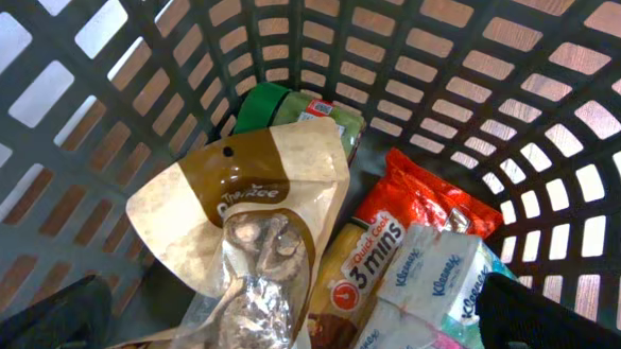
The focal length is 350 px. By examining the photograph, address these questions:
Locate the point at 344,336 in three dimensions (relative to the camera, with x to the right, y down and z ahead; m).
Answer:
(0.022, 0.106, 0.225)

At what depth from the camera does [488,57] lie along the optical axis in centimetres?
19.4

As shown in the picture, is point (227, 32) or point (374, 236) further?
point (374, 236)

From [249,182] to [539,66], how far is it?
17.0 cm

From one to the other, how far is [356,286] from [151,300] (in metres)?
0.15

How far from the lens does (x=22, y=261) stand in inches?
6.03

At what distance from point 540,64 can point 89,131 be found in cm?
23.2

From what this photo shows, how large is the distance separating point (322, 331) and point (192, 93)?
0.18 m

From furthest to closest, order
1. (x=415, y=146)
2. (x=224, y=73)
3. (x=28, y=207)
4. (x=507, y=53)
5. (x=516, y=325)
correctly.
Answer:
(x=415, y=146), (x=224, y=73), (x=507, y=53), (x=28, y=207), (x=516, y=325)

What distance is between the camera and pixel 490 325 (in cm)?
9.0

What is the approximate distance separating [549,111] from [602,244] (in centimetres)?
7.8

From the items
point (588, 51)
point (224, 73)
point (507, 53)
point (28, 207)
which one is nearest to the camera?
point (28, 207)

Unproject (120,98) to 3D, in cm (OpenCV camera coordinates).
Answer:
(-9.5, -3.8, 17.0)

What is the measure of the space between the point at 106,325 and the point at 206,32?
0.18 metres

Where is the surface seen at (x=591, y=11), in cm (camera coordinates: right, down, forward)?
(12.5, -7.3, 15.2)

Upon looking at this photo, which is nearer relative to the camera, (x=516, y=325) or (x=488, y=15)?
(x=516, y=325)

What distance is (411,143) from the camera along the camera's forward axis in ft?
0.95

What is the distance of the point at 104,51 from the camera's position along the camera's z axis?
0.494 ft

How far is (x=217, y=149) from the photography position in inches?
7.95

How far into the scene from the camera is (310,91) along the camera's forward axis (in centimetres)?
29.2

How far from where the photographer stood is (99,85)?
0.15 m

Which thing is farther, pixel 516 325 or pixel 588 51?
pixel 588 51

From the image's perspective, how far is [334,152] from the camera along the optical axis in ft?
0.64
